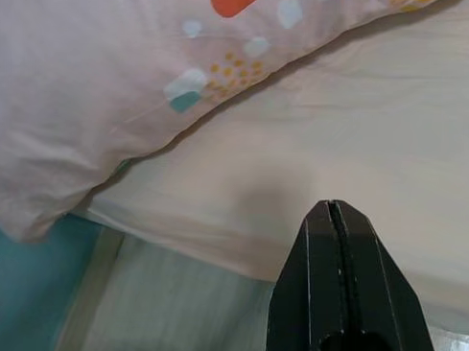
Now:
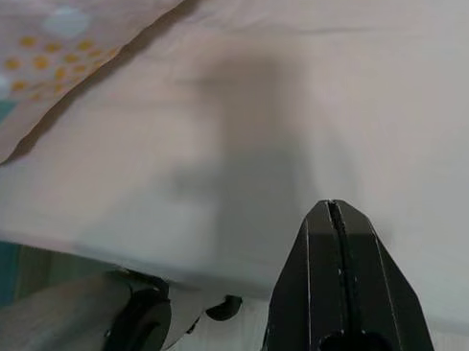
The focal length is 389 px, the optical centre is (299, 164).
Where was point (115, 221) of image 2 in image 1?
[242, 186]
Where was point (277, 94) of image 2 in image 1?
[365, 109]
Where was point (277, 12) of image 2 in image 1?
[368, 63]
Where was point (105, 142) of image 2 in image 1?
[245, 134]
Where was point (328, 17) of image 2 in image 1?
[400, 67]
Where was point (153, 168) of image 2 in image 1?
[276, 151]
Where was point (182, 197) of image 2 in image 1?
[293, 171]
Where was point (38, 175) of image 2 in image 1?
[193, 154]
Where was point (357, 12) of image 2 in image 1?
[419, 65]
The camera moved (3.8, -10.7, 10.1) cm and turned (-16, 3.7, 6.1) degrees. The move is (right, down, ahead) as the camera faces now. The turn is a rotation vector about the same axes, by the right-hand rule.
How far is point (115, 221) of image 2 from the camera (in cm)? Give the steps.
Same point in image 1: (242, 186)
Lens distortion: small
Without the rotation = (242, 186) rotated by (16, -3.7, -6.1) degrees = (211, 83)
Parallax in y = 83 - 221 = -138 px
Pixels from centre = 83 - 164 = -81 px
Depth = (focal length * move down - pixels from centre * move ahead) / parallax = (389 * (-10.7) - (-81) * 10.1) / (-138) = (-4162.3 - (-818.1)) / (-138) = -3344.2 / (-138) = 24.2 cm
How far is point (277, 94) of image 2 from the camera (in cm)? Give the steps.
Same point in image 1: (365, 109)
Lens distortion: small
Without the rotation = (365, 109) rotated by (16, -3.7, -6.1) degrees = (331, -15)
Parallax in y = -15 - 94 = -109 px
Pixels from centre = -15 - 164 = -179 px
Depth = (focal length * move down - pixels from centre * move ahead) / parallax = (389 * (-10.7) - (-179) * 10.1) / (-109) = (-4162.3 - (-1807.9)) / (-109) = -2354.4 / (-109) = 21.6 cm
